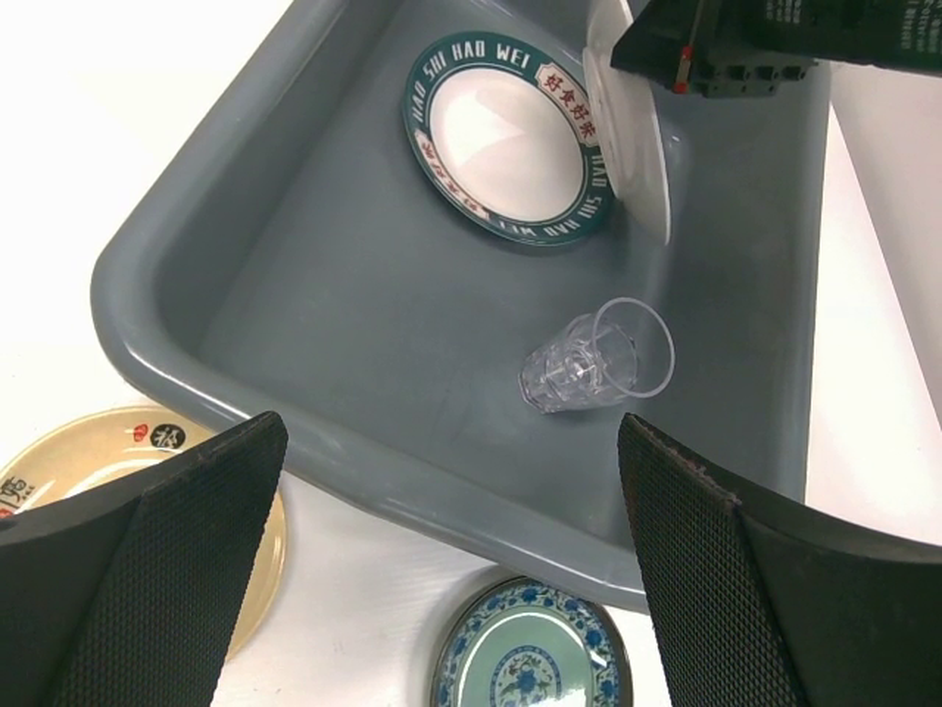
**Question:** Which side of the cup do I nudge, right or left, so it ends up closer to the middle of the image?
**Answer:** right

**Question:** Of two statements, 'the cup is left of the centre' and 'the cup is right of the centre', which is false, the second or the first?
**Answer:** the first

